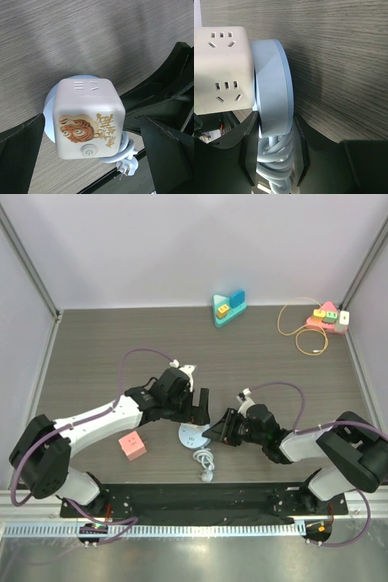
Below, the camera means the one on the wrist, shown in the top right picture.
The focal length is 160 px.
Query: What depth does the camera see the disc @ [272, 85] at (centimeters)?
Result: 12.3
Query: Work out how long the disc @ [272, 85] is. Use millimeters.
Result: 86
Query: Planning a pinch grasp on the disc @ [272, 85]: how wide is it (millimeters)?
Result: 28
